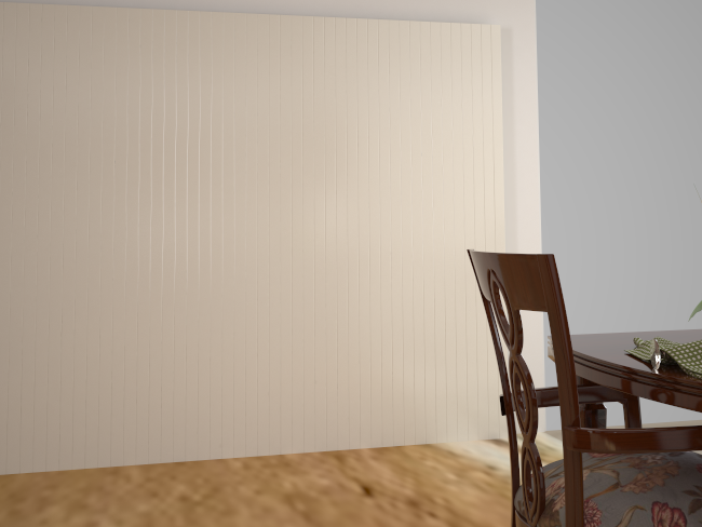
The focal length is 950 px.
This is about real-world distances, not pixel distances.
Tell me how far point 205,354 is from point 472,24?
1953mm

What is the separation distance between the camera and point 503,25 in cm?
455

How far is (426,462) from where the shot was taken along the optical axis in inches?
162

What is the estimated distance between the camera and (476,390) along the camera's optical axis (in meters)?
4.50

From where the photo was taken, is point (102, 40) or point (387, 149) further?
point (387, 149)

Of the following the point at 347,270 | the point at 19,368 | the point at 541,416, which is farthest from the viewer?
the point at 541,416

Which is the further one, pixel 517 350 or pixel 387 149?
pixel 387 149

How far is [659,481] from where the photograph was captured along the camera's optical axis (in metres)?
1.50

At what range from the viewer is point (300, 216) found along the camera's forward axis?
4.30 m

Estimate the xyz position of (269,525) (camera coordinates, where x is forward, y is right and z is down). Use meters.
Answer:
(3.33, -0.27, 0.86)

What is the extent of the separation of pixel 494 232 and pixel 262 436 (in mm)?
1394

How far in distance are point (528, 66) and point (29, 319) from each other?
8.37 feet

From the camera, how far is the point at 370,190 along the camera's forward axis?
4.36 meters

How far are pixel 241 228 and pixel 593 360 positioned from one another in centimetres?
277

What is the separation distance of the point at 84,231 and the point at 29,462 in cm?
96

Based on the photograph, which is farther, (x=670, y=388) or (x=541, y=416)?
(x=541, y=416)

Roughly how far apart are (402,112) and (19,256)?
1.77 m

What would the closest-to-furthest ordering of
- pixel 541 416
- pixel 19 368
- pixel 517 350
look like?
pixel 517 350
pixel 19 368
pixel 541 416

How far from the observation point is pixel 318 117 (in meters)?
4.30

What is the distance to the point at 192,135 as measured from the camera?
418cm

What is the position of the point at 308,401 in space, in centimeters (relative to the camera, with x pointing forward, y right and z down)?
(434, -19, 60)

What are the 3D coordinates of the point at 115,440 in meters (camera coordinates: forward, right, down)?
(4.16, -0.98, 0.73)

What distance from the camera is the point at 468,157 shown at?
446 centimetres
